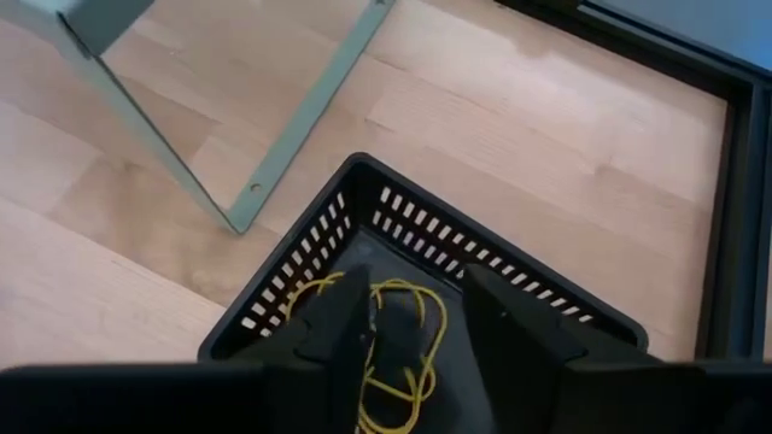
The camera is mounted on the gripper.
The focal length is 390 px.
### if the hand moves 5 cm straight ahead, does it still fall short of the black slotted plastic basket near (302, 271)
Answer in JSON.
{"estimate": true}

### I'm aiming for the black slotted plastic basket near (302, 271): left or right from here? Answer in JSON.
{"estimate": "left"}

